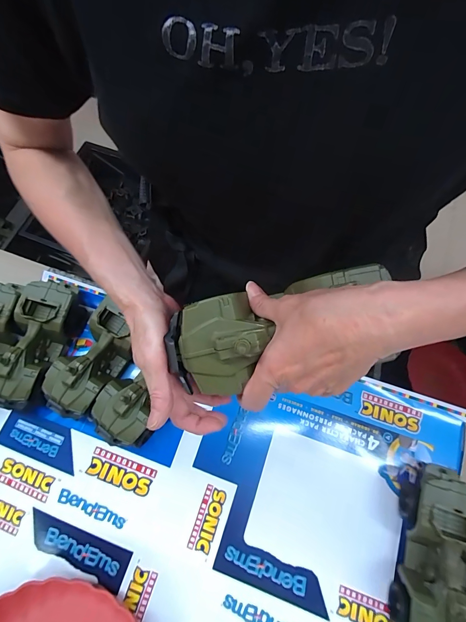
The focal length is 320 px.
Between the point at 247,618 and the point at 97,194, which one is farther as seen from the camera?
the point at 247,618

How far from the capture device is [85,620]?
387 millimetres

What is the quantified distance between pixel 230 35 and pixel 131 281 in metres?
0.201

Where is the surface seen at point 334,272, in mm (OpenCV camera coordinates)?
(80, -30, 248)

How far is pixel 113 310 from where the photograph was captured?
18.11 inches

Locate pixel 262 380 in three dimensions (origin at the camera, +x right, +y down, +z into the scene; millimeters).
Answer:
(22, 52, 236)

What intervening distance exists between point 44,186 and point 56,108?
0.077 meters

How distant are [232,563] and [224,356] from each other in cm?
33.8

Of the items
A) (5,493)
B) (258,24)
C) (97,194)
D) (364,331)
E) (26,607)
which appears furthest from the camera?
(5,493)

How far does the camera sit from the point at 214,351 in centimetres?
25.0

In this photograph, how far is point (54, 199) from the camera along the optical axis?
30.1 centimetres

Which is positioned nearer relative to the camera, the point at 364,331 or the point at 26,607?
the point at 364,331

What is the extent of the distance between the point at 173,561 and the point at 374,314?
0.421 meters

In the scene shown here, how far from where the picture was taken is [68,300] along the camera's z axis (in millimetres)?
469

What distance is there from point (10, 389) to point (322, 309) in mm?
429

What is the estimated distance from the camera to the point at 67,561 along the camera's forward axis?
409 millimetres

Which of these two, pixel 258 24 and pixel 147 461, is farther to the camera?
pixel 147 461

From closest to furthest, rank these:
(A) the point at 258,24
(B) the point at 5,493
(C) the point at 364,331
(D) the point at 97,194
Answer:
(A) the point at 258,24
(C) the point at 364,331
(D) the point at 97,194
(B) the point at 5,493

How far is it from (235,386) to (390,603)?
382 millimetres

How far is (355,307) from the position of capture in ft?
0.647

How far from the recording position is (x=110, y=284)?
0.287 meters

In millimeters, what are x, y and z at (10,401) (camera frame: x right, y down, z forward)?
(-298, 121, 424)

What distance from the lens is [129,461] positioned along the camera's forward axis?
453 mm
